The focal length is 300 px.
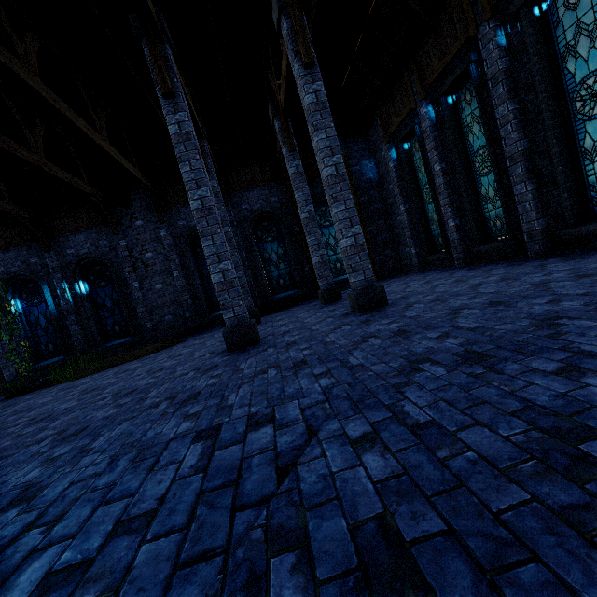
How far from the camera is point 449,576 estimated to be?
102cm

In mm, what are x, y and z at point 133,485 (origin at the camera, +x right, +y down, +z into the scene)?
(-1216, 1382, 2205)

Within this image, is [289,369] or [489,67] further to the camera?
[489,67]

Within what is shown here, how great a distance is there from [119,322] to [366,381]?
14354mm

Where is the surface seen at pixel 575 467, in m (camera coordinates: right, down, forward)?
(1.21, 0.74, 1.30)

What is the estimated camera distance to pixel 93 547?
168 centimetres

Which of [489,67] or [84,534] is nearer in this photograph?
[84,534]

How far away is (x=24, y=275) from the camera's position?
510 inches

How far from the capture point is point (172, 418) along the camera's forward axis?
133 inches

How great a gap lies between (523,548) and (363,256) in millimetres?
6088

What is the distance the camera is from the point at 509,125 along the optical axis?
23.6 feet

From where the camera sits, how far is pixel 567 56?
241 inches

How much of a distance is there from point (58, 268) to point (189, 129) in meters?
11.0

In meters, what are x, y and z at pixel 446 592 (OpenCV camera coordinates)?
(0.48, 0.96, 0.98)

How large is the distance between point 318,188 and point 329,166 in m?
8.06

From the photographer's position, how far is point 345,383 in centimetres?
297

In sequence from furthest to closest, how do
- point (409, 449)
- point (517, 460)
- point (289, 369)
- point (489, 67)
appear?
point (489, 67) > point (289, 369) > point (409, 449) > point (517, 460)

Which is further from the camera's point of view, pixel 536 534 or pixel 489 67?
pixel 489 67

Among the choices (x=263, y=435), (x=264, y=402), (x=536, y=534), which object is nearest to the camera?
(x=536, y=534)

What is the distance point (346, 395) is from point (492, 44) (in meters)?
9.14

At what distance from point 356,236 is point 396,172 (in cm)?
801

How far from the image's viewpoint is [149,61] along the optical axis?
6230mm

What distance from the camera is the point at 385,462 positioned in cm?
167
